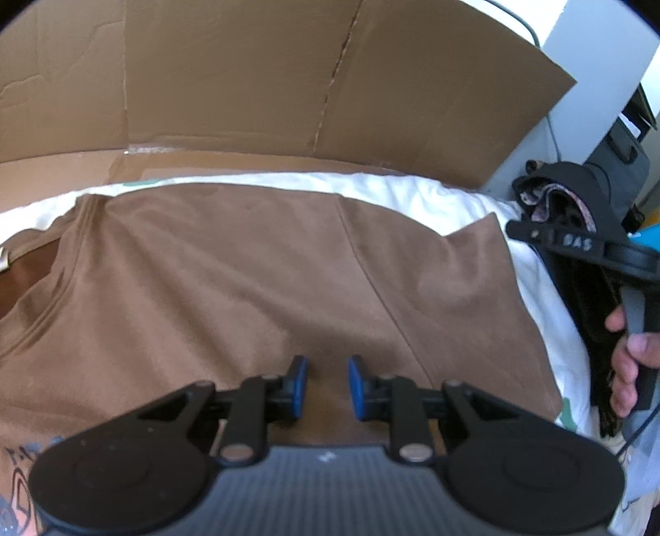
**Question:** Camera distance of the cardboard sheet near (256, 83), in centimetres?
**Answer:** Depth: 23.4 centimetres.

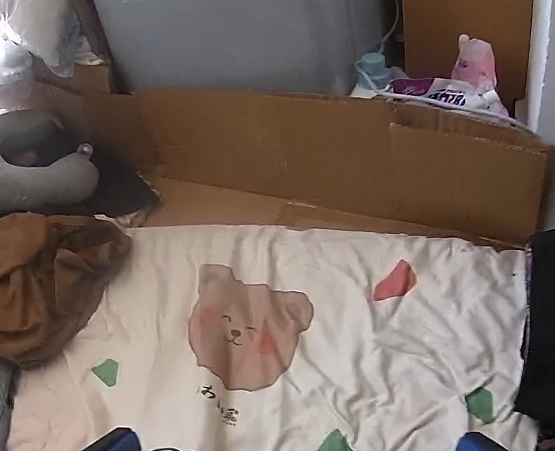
**Question:** Camera distance of the spot at (105, 78), in centimetres?
**Answer:** Depth: 95.8 centimetres.

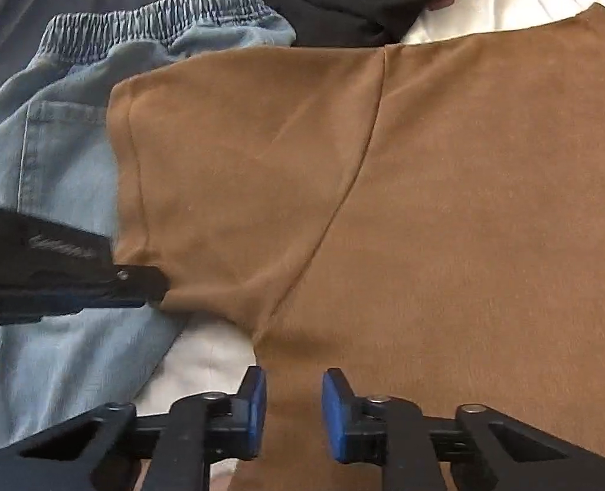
**Question:** Camera distance of the white cloth near (208, 363), in centimetres?
**Answer:** Depth: 22.4 centimetres.

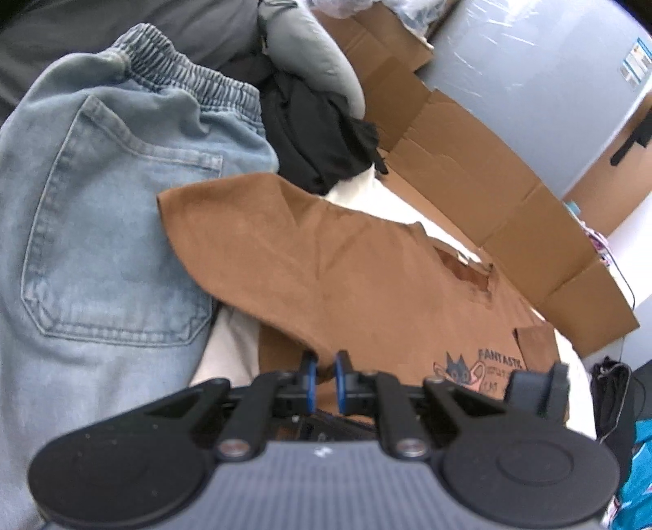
**Question:** Camera distance of the brown T-shirt near (367, 285), in centimetres?
**Answer:** Depth: 32.4 centimetres.

